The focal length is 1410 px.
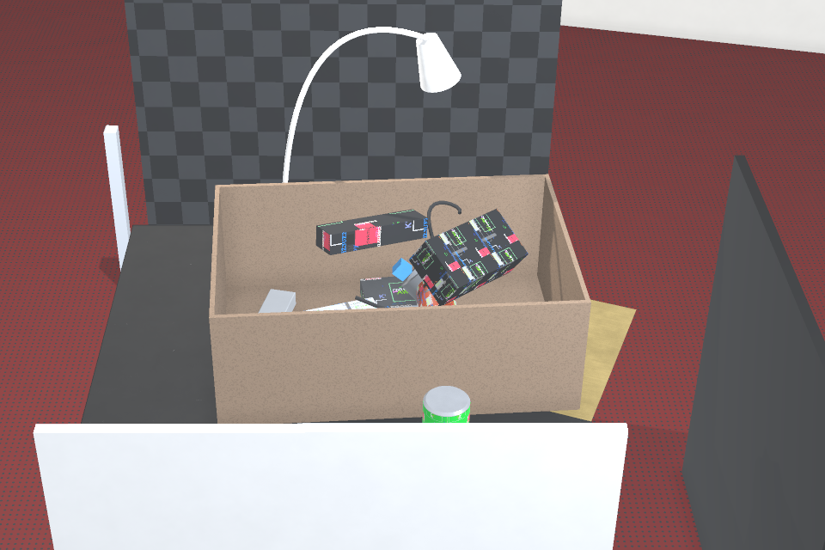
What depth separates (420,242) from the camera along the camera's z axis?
2614 mm

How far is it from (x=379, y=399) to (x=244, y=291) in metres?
0.44

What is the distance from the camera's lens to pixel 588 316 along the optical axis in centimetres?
225.1

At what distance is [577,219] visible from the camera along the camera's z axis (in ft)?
13.51

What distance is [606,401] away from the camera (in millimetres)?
3437

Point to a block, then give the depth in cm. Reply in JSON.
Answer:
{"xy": [401, 269], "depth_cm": 254.3}

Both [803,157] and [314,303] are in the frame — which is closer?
[314,303]

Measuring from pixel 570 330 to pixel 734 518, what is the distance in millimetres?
734

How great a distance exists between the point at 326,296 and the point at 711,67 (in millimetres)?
2745

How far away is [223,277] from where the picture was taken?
2536 mm

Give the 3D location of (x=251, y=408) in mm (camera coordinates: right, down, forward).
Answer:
(-262, 217, 2296)

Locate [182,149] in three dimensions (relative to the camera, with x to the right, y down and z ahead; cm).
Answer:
(-48.2, -26.4, 296.2)

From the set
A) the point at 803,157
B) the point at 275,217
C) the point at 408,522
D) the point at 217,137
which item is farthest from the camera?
the point at 803,157

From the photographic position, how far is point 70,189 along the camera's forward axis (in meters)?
4.21

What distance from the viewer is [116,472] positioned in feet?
6.83

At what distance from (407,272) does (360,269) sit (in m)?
0.13

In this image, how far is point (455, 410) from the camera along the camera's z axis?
218.4 centimetres

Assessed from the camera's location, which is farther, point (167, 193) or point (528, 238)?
point (167, 193)
